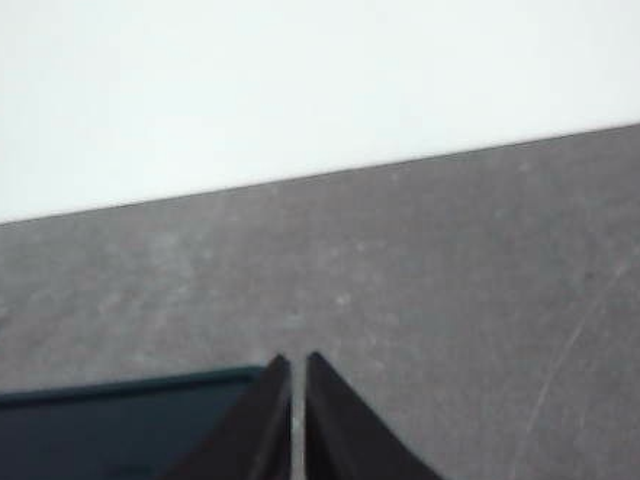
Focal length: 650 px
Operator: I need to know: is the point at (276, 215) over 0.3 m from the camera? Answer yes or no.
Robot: Yes
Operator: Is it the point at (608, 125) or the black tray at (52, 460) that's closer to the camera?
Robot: The black tray at (52, 460)
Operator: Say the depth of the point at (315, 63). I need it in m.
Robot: 0.71 m
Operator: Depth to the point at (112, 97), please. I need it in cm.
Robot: 74 cm
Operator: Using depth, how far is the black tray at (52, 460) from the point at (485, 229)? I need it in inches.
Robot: 15 in
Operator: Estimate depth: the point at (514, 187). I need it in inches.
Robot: 26 in
